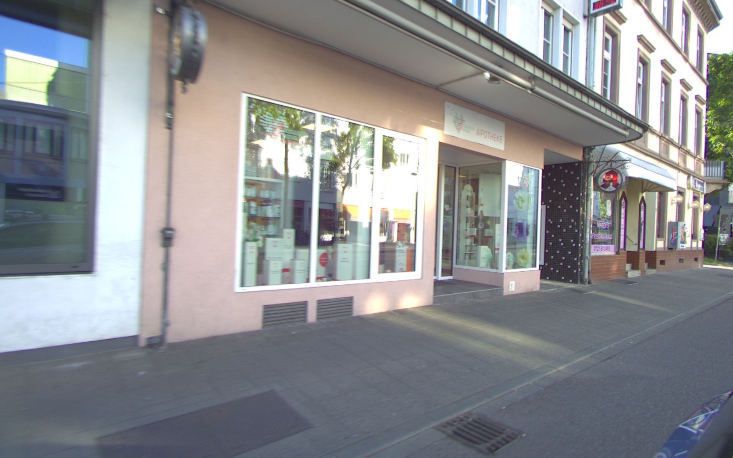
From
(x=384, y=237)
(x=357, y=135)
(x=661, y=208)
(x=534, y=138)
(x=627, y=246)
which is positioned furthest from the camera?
(x=661, y=208)

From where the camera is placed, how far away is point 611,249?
483 inches

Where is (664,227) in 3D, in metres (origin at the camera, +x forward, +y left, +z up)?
(15.92, -11.62, 0.07)

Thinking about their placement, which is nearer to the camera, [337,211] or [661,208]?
[337,211]

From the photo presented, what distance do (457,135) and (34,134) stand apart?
19.2 ft

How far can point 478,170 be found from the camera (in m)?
10.0

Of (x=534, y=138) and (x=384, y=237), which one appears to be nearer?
(x=384, y=237)

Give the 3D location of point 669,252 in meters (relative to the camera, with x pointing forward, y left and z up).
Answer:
(15.66, -11.61, -0.89)

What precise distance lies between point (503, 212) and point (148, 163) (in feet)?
21.5

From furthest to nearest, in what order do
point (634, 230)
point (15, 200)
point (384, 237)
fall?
point (634, 230) → point (384, 237) → point (15, 200)

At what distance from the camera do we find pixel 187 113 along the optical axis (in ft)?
14.1

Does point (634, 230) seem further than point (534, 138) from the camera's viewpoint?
Yes

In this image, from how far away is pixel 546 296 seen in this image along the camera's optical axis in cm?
833

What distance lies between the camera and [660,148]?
48.8ft

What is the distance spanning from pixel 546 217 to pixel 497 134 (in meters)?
4.52

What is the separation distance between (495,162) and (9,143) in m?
9.17

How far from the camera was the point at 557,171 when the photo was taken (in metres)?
11.2

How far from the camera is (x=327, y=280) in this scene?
587 cm

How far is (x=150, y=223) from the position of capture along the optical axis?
161 inches

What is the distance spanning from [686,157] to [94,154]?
2116 centimetres

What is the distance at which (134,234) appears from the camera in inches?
159

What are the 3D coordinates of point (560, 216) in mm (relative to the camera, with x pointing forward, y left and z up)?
(11165, -5322, 333)

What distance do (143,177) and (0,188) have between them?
1.13 metres
